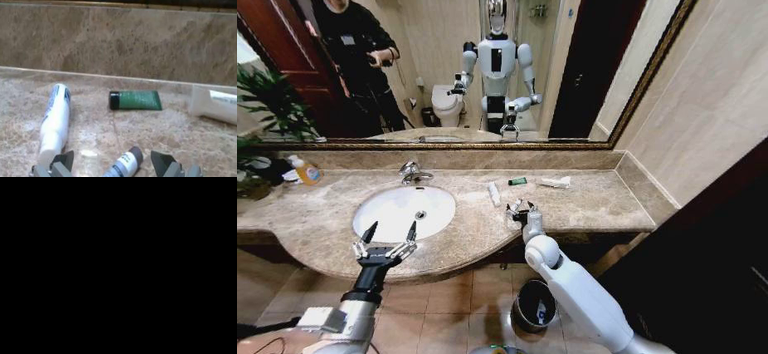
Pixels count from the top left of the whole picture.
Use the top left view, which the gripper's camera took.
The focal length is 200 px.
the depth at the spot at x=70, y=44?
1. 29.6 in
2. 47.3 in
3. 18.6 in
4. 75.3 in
3.
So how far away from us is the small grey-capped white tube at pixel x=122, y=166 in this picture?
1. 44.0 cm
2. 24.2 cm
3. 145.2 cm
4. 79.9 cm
2.
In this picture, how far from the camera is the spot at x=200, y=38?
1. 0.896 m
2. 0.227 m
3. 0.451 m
3.
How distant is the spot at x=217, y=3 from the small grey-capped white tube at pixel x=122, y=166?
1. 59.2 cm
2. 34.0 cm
2.
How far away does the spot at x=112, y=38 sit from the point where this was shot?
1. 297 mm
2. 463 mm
2.
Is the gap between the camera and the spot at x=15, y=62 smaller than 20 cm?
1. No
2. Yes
1.
